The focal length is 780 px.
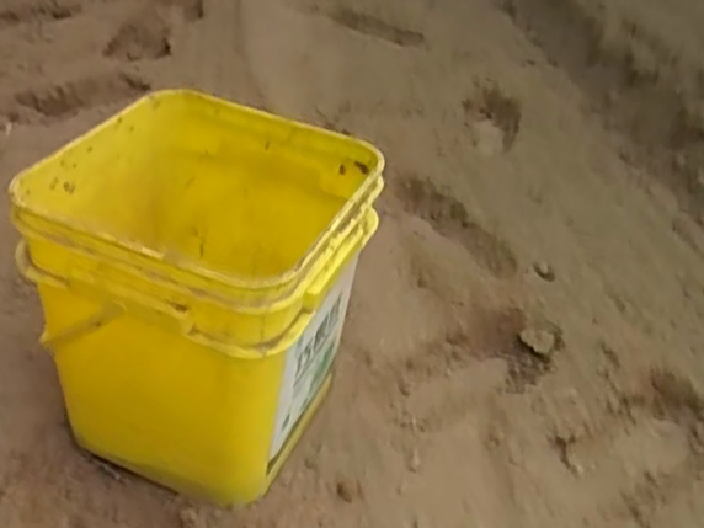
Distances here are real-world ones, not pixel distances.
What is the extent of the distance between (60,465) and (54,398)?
0.068 metres

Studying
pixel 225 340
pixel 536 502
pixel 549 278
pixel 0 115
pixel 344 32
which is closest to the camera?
pixel 225 340

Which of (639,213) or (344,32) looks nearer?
(639,213)

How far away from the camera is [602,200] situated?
1.383 meters

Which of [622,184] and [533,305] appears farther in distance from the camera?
[622,184]

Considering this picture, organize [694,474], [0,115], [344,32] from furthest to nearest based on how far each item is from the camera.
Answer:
1. [344,32]
2. [0,115]
3. [694,474]

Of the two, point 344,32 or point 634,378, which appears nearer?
point 634,378

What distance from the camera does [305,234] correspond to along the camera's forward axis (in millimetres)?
785

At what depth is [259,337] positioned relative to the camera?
56.7 cm

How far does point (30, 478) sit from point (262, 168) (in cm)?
37.0

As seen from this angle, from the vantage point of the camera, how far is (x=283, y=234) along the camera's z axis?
0.793 m

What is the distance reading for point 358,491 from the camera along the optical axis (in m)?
0.746

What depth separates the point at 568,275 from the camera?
3.704 feet

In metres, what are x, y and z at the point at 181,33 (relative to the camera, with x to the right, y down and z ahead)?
(-0.367, -0.496, 1.662)

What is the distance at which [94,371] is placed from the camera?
2.258 ft

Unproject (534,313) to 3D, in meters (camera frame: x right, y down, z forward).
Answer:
(0.242, 0.065, 1.047)

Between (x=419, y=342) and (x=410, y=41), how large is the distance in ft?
3.185

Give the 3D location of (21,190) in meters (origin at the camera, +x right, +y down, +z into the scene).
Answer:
(-0.252, -0.056, 0.587)

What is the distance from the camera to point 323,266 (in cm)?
61.3

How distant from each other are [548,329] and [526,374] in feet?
0.288

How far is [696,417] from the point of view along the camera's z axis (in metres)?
0.966

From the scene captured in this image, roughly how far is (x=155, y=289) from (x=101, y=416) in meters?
0.216

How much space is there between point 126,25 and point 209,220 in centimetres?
99.9
